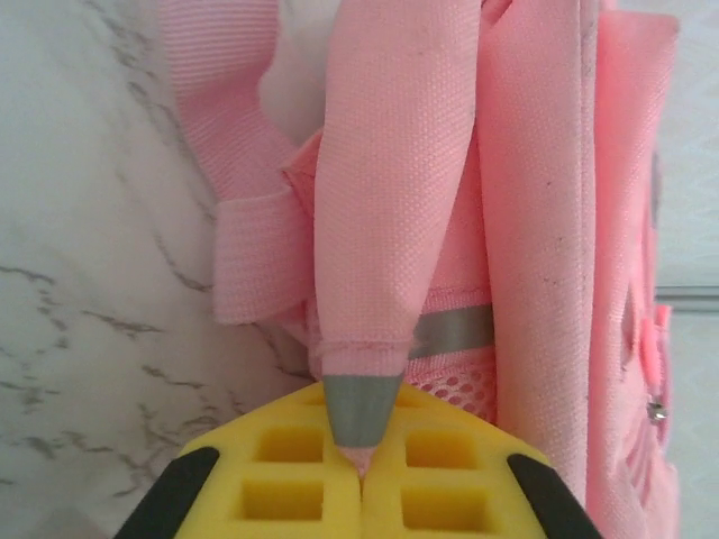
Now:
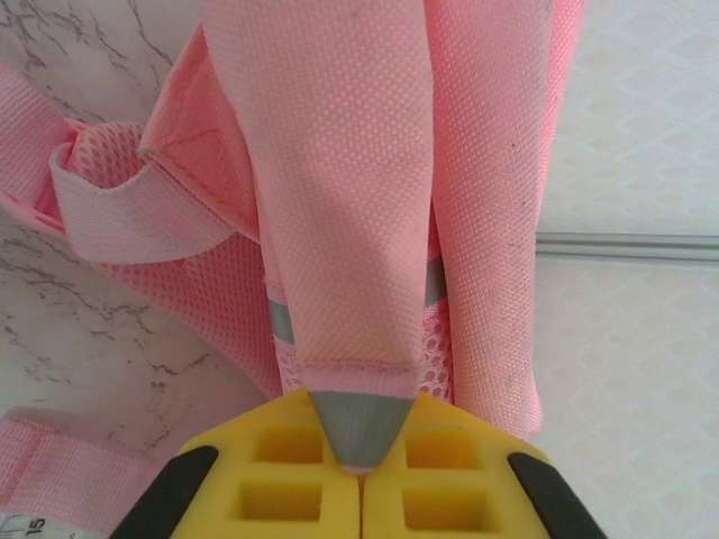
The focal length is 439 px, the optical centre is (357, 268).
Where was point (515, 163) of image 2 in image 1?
moved
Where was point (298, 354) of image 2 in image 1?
moved
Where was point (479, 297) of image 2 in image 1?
moved
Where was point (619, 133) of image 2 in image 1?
out of view
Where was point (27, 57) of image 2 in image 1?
hidden
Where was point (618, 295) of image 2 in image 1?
out of view
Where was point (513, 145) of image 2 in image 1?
moved
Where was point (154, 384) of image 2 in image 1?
out of view
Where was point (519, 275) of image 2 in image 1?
moved
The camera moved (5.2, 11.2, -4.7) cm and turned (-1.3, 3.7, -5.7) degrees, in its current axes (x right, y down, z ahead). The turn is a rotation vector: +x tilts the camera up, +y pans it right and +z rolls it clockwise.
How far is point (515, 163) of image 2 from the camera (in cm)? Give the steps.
Match in image 1: it moved, so can't triangulate
Depth by eye ≈ 7.5 cm
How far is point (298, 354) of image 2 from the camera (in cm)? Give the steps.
Match in image 1: it moved, so can't triangulate
Depth by eye ≈ 6.8 cm
